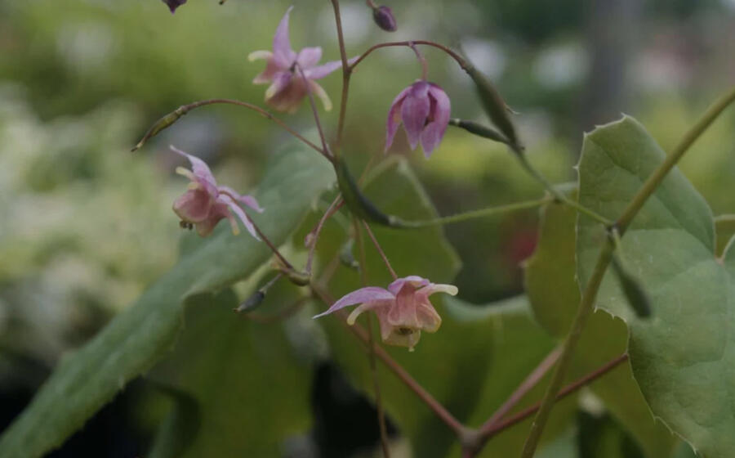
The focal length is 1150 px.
the seed pod located at 494,105 depth (from camera)	12.8 centimeters
the flower petal located at 359,298 depth (from camera)	14.5 centimeters
the pink flower located at 398,308 depth (from camera)	14.7 centimeters
the thin stem located at 252,107 depth (from camera)	15.8 centimeters
the surface at 710,308 depth (from camera)	15.5 centimeters
the surface at 658,338 depth (from camera)	15.1 centimeters
distance from camera to the surface at 412,121	15.2 centimeters
